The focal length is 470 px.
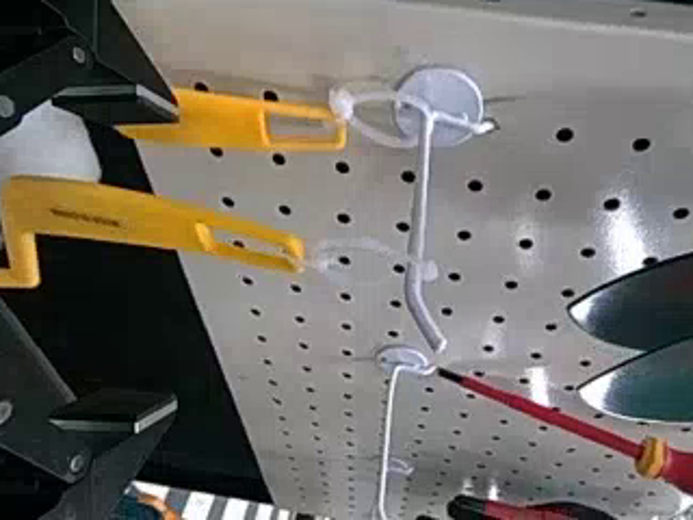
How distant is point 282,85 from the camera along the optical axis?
18.5 cm

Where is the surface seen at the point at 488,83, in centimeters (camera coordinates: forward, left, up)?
(16.7, -5.2, 6.5)

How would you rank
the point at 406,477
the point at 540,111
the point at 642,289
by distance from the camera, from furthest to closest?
the point at 406,477, the point at 540,111, the point at 642,289

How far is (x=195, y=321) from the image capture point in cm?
35.9

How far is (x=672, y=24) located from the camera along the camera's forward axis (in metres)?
0.147

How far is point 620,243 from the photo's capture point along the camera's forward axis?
0.662 ft

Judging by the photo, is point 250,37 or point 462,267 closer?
point 250,37

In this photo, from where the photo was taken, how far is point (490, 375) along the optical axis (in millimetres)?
294

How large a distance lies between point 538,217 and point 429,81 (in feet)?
0.262

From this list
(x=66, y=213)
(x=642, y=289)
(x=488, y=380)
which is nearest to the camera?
(x=642, y=289)

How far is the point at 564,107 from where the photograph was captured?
0.545 ft

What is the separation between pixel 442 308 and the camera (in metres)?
0.259

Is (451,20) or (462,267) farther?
(462,267)

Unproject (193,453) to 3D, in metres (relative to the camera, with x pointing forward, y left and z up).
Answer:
(0.576, 0.181, -0.232)

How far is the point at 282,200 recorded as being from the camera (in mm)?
228

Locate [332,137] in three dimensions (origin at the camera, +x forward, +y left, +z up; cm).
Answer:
(19.0, 0.5, 4.9)

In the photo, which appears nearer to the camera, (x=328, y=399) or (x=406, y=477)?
(x=328, y=399)

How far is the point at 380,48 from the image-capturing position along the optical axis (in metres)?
0.167

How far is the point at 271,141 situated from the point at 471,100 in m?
0.077

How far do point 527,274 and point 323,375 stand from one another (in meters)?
0.170

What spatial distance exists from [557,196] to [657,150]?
4.0 centimetres

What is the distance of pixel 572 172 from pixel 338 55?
103mm

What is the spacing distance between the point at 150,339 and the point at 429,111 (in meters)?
0.320
